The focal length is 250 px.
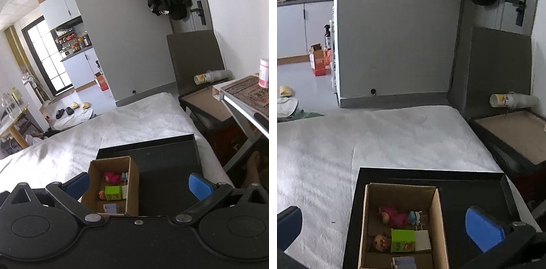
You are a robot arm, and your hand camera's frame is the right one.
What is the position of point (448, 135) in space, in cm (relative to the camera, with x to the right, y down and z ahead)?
(12.3, 0.4, 81.6)

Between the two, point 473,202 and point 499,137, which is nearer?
point 473,202

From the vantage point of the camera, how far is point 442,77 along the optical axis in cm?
192.3

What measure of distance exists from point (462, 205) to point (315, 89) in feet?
5.824

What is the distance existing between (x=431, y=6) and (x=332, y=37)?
2.469ft

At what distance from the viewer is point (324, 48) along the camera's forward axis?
2.183 metres

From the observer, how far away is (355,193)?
0.563 metres

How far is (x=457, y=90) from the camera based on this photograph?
1.856m

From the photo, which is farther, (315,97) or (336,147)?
(315,97)

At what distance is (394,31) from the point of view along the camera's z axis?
1.598 metres

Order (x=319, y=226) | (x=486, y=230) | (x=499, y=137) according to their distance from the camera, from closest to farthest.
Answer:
1. (x=486, y=230)
2. (x=319, y=226)
3. (x=499, y=137)

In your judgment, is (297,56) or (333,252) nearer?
(333,252)

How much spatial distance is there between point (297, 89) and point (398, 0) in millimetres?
1128

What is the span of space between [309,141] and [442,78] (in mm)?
1398

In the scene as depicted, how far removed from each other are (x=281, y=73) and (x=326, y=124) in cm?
183.3

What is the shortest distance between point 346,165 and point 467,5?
1.446 meters

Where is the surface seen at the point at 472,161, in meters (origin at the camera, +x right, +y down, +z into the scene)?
(0.181, 0.076, 0.717)

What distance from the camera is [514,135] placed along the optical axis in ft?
2.973

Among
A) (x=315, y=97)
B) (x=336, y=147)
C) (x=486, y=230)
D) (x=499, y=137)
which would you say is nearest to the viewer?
(x=486, y=230)

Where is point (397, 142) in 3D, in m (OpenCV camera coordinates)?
(-0.045, 0.026, 0.769)

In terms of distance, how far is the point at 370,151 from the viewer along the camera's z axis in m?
0.727

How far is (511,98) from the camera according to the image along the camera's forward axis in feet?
3.372

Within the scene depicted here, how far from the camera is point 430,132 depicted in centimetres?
82.5
